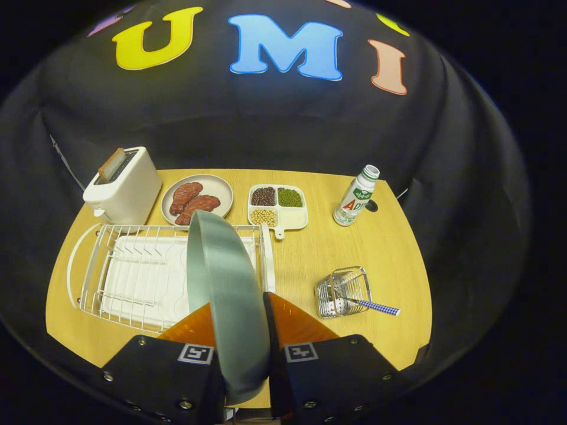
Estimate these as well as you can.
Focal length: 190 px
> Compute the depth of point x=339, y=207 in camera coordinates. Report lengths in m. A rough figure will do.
0.48
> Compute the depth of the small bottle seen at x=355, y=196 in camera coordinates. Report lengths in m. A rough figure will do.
0.42
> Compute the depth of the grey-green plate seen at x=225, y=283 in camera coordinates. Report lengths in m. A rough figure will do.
0.08
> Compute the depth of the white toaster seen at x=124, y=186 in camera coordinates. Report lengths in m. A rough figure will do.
0.31
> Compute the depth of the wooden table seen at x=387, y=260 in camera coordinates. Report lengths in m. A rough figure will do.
0.45
